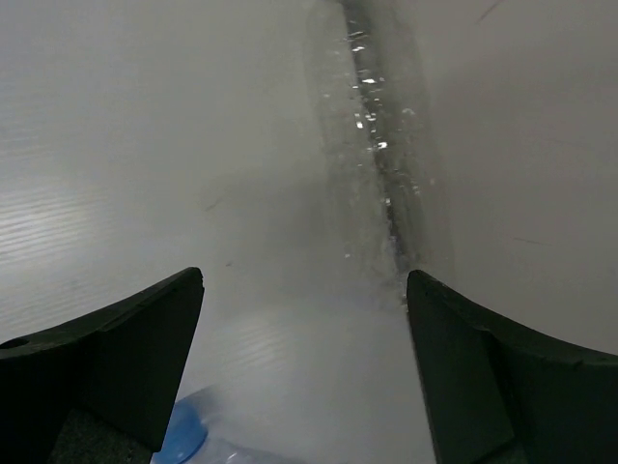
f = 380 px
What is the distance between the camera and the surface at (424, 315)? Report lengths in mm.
123 mm.
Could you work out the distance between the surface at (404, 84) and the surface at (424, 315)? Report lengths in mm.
183 mm.
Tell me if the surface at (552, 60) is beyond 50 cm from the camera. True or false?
False.
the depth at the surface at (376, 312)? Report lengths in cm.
27.0 cm.
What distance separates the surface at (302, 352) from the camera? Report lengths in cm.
25.5 cm.
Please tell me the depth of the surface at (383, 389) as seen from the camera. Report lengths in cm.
27.9 cm.
